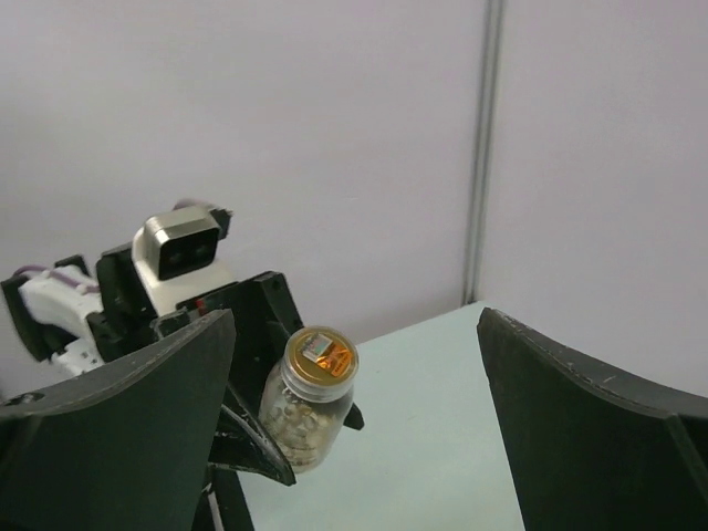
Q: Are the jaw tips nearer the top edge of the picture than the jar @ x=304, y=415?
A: yes
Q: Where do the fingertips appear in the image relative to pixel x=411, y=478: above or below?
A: above
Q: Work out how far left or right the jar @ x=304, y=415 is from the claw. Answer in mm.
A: left 28
